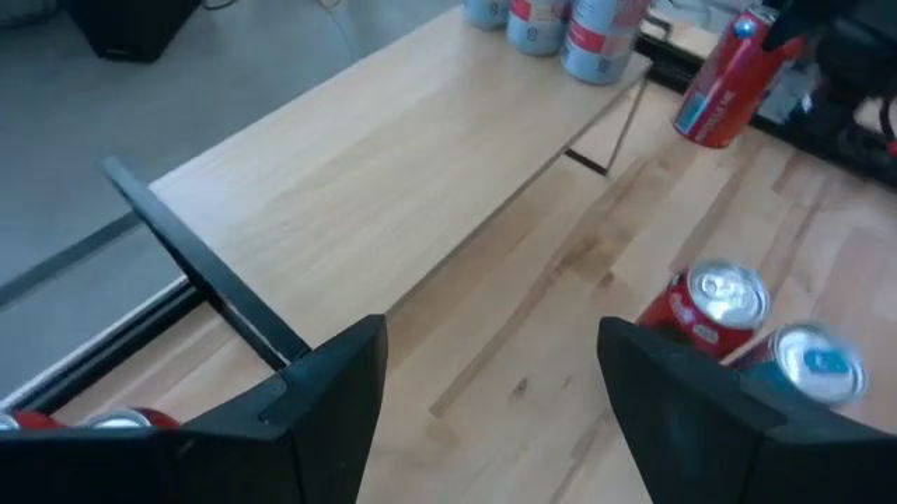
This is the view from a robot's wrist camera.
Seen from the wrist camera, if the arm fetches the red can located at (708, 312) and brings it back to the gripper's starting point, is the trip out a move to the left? no
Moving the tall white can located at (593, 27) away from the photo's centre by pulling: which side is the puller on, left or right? right
